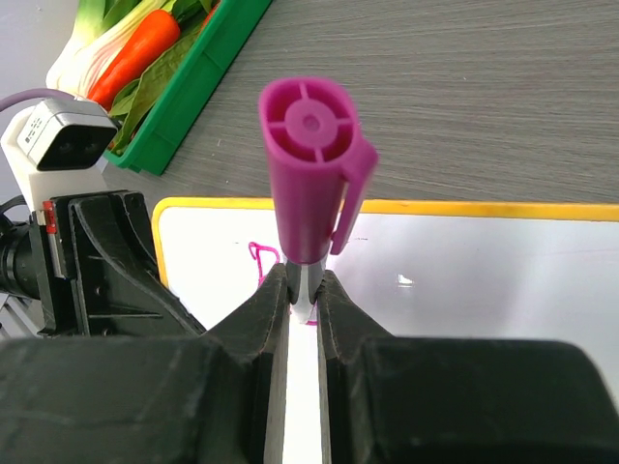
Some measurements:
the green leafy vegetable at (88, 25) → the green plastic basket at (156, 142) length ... 182mm
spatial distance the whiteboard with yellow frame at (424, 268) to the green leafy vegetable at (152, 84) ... 463mm
